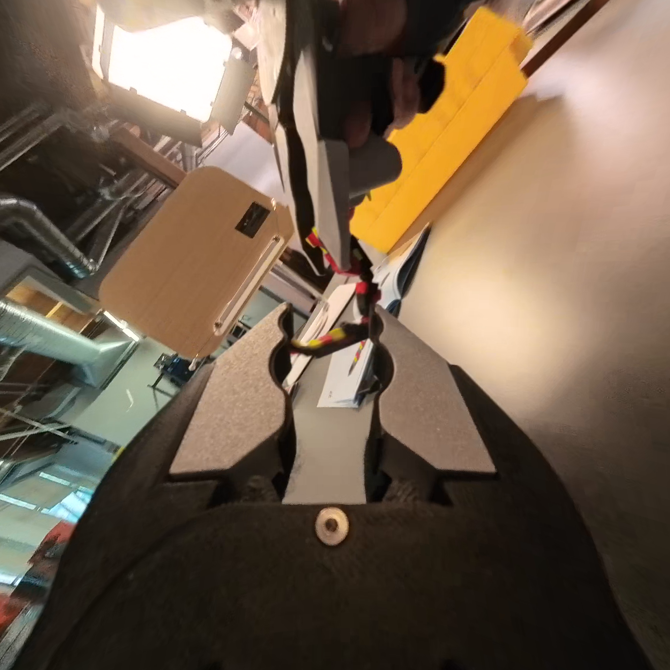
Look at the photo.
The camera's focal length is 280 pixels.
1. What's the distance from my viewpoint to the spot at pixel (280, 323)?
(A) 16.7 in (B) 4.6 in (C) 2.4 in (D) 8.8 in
(B)
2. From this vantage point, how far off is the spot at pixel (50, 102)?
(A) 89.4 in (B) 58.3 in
(A)
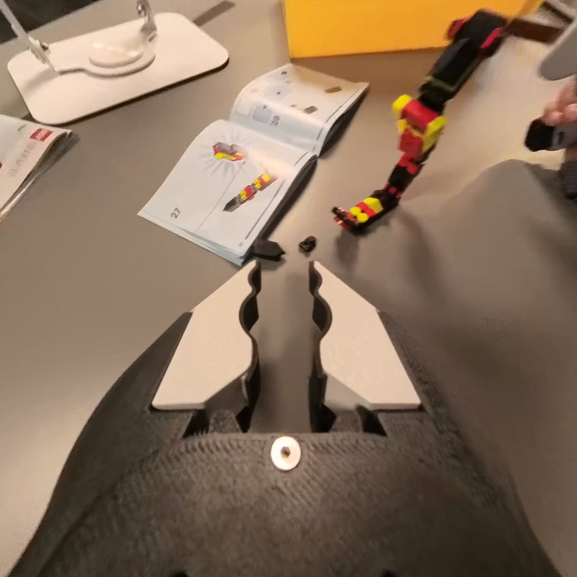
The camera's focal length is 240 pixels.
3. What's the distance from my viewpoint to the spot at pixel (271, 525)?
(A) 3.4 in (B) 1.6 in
(B)
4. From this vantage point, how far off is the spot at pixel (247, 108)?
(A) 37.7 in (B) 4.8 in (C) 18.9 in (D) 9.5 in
(D)
